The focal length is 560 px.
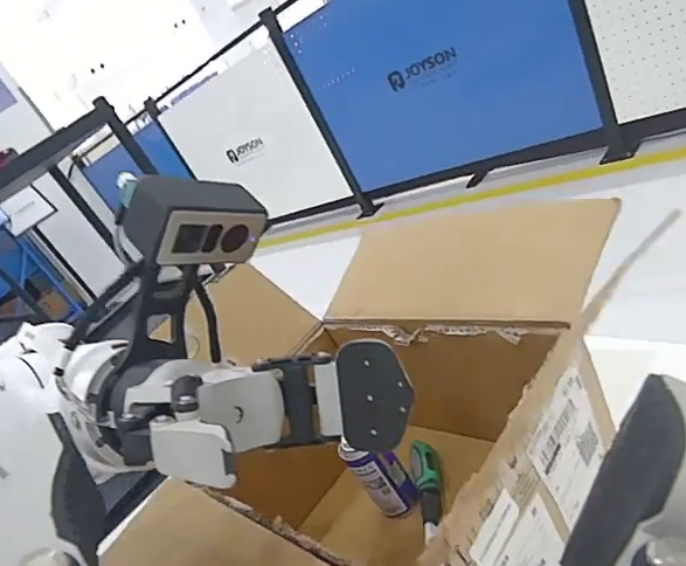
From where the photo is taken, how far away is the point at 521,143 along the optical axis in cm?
273.8

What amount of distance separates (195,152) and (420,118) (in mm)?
1894

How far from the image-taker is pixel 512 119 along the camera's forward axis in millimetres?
2689

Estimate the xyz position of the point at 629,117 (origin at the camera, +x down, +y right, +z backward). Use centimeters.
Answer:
(-66.1, 117.3, -236.8)

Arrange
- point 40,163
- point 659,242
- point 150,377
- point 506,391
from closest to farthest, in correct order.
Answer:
point 150,377 < point 506,391 < point 40,163 < point 659,242

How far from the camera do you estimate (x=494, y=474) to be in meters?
0.34

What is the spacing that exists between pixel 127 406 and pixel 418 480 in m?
0.35

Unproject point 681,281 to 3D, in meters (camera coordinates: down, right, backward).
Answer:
(0.009, 0.957, -1.571)

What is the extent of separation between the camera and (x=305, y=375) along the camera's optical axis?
0.990 feet

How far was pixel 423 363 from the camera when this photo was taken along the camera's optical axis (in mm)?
557

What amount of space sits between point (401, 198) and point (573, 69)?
1.23 metres

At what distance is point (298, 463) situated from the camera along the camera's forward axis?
0.60 metres

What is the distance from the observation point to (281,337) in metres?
0.61

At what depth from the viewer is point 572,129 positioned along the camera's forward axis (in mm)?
2542

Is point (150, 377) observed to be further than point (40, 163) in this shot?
No

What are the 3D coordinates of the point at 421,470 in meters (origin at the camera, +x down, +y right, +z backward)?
(0.194, 0.074, -0.544)

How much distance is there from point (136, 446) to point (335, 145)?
129.53 inches

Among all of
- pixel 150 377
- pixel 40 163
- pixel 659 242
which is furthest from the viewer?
pixel 659 242

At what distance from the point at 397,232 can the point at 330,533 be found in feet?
1.08

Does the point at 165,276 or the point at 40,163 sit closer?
the point at 165,276

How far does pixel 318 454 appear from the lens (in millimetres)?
617

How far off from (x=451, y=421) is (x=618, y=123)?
7.314 ft

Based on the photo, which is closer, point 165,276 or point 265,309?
point 165,276
